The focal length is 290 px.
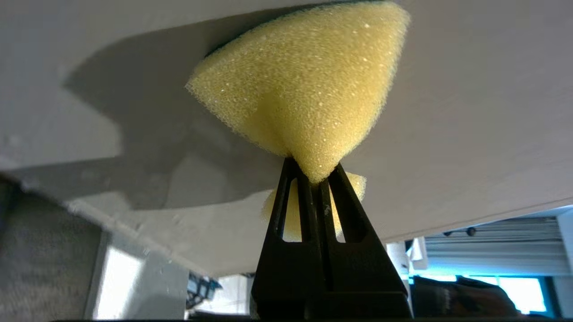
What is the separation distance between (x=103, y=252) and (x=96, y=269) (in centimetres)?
1.4

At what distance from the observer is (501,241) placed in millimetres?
4343

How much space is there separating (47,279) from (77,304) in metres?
0.030

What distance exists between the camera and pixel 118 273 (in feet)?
0.861

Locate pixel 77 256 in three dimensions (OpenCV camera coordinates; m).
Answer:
(-0.177, 0.077, 0.241)

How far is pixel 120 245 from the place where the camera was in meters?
0.268

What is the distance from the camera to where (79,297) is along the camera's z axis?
23.4 centimetres

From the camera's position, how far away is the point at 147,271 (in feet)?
0.944

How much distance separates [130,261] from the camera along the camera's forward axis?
0.273 m

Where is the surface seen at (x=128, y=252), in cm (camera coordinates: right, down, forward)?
(-15.1, 8.3, 27.4)

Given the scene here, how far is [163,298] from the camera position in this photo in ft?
0.989

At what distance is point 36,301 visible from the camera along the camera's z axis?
0.700 ft

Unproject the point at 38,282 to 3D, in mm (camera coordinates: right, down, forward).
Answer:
(-189, 89, 218)

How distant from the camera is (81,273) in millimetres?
239
